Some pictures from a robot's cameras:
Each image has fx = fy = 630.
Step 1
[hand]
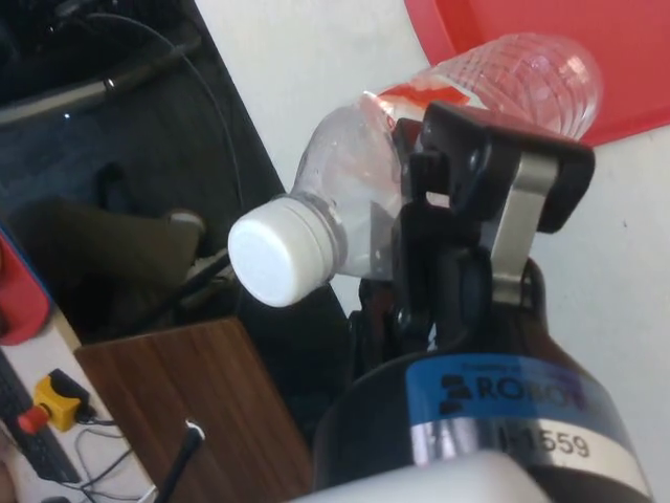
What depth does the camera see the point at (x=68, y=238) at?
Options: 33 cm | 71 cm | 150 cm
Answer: 150 cm
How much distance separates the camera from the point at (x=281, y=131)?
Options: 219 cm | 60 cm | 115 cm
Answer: 60 cm
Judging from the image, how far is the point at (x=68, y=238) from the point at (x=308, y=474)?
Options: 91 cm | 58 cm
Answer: 91 cm
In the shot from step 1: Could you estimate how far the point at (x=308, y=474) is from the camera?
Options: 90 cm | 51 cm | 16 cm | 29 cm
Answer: 90 cm
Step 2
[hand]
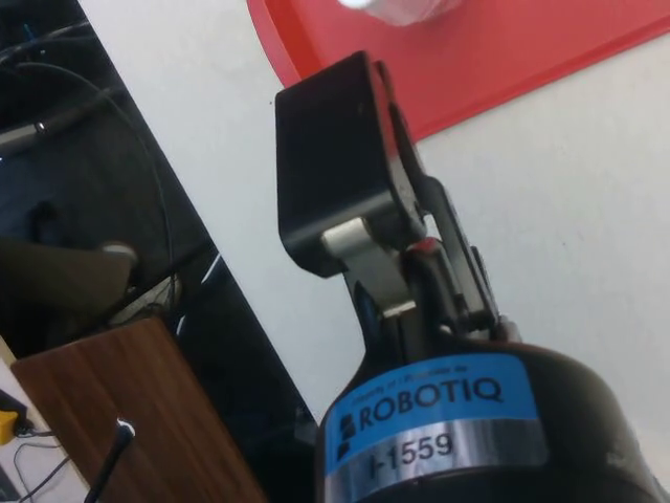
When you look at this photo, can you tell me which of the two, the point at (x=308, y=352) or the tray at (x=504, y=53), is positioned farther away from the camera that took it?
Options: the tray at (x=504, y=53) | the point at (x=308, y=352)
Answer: the point at (x=308, y=352)
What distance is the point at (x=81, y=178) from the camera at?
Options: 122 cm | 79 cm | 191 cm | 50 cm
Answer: 191 cm
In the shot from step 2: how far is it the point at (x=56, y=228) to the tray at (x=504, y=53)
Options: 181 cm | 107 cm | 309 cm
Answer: 181 cm
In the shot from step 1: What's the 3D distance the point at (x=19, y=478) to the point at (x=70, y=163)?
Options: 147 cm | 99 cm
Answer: 99 cm
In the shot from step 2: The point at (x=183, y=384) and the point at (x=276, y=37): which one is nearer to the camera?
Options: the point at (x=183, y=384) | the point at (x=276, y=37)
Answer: the point at (x=276, y=37)
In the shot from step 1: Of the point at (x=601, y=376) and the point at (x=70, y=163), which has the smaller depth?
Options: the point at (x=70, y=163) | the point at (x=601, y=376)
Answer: the point at (x=601, y=376)
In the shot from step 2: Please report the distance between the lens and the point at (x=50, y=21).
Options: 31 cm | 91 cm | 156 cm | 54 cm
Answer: 156 cm
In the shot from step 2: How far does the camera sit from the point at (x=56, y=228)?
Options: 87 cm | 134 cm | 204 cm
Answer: 204 cm
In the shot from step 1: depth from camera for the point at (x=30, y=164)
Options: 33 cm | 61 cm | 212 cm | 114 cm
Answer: 212 cm
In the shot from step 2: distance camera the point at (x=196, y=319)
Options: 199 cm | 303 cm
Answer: 199 cm
